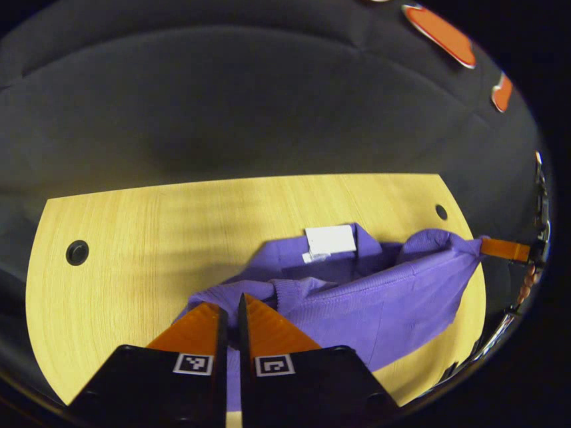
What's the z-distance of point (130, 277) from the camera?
Roughly 27.3 centimeters.

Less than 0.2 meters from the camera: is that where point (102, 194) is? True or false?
False.

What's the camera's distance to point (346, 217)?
Roughly 43.1 centimeters.

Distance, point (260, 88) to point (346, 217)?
Roughly 32.2 centimeters.

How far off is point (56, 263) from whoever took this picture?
Roughly 22.7 centimeters.

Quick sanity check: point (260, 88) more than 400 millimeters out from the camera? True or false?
False.

